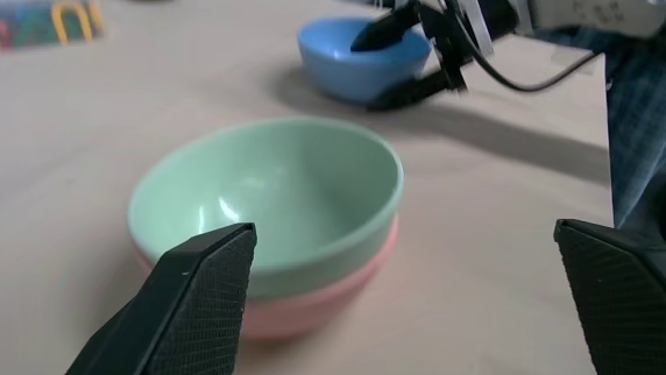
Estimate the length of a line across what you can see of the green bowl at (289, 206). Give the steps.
Actual size ≈ 12.1 cm
Opposite edges: (128, 225), (401, 194)
Size in pixels = √((401 − 128)² + (225 − 194)²) = 275 px
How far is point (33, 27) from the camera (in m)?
0.490
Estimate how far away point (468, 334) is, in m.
0.241
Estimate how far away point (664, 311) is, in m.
0.067
